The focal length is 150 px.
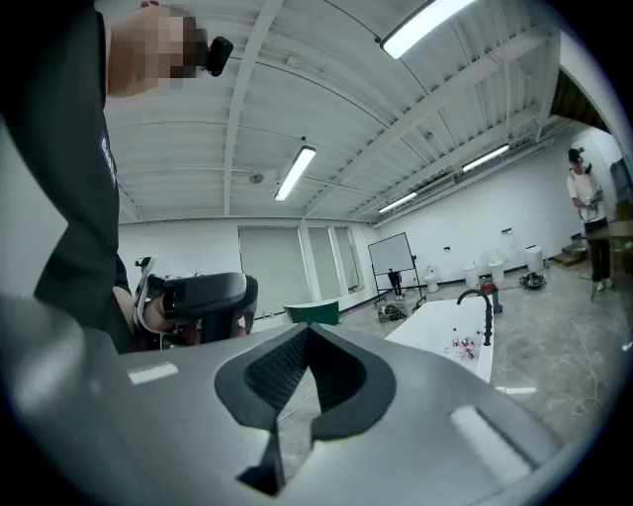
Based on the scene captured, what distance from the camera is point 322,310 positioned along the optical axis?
3.114 meters

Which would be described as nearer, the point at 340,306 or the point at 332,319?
the point at 332,319

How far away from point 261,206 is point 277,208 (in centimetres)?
43.9

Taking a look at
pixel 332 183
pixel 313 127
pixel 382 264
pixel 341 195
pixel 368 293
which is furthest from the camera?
pixel 368 293

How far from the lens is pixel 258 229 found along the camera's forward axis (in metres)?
3.743

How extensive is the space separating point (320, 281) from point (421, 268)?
3581mm

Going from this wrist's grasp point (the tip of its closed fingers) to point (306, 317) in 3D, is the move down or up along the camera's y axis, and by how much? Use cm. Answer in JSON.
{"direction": "down", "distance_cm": 133.3}

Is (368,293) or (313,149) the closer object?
(313,149)

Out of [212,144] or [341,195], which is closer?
[212,144]

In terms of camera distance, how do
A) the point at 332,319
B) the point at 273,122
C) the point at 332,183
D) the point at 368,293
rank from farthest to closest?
1. the point at 368,293
2. the point at 332,319
3. the point at 332,183
4. the point at 273,122

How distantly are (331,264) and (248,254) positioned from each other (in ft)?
7.996

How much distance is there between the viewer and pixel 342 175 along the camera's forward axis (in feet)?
8.828

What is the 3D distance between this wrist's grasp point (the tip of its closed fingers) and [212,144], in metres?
2.378

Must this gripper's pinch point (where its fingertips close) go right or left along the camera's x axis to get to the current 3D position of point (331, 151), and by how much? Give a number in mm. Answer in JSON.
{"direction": "right", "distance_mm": 327}

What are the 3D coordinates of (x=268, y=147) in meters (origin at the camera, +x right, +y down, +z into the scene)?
(-0.618, -1.470, 1.840)

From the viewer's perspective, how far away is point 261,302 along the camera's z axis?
334.3 centimetres

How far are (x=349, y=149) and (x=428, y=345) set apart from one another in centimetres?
288.3

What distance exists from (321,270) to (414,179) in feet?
11.408

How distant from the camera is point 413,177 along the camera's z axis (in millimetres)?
3034

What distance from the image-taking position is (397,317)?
105.50 inches

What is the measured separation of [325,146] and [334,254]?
321.3 cm

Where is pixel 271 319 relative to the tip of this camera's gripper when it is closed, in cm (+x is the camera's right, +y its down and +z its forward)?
(-92.3, 153.3, 309.1)

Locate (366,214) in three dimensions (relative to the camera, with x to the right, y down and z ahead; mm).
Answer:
(1958, -1294, 5126)

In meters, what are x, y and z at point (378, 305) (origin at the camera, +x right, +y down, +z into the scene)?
(1.926, 1.604, 3.995)

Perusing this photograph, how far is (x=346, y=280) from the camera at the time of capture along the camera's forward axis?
4.765m

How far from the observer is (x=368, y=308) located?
4020mm

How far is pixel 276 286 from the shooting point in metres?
3.622
